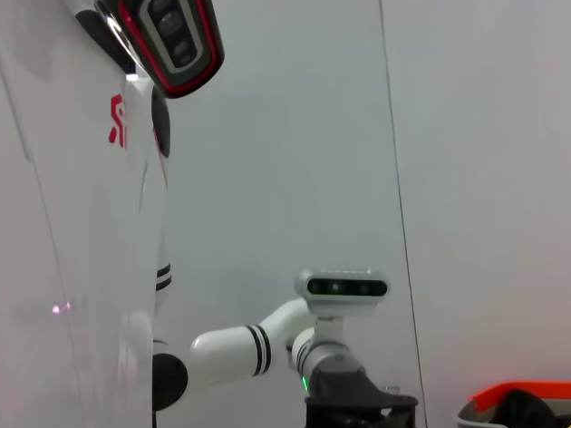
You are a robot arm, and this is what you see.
- Work out how far pixel (x=394, y=352) is from the camera's viewpoint.
- about 0.839 metres
- Give me the range from the camera to pixel (x=290, y=248).
- about 0.855 metres
- Are the camera and pixel (x=480, y=138) separated by more than 0.6 metres?
- yep
- Check whether the distance from the camera to pixel (x=310, y=253) is below 0.46 metres.
- nope
- Estimate how far from the lens pixel (x=433, y=269) is.
- about 0.850 metres
- What's the depth to pixel (x=218, y=288)?
- about 0.846 metres
